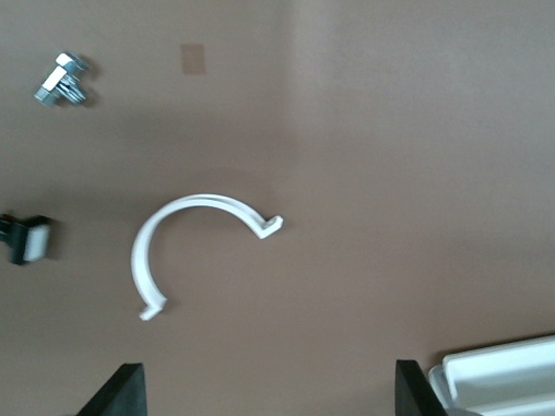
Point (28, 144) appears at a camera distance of 46.4 cm.
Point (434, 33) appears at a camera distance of 42.2 cm.
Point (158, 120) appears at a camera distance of 45.4 cm.
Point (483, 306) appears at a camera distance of 50.7 cm.
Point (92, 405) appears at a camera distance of 12.3 cm.
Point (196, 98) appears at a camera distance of 44.6 cm.
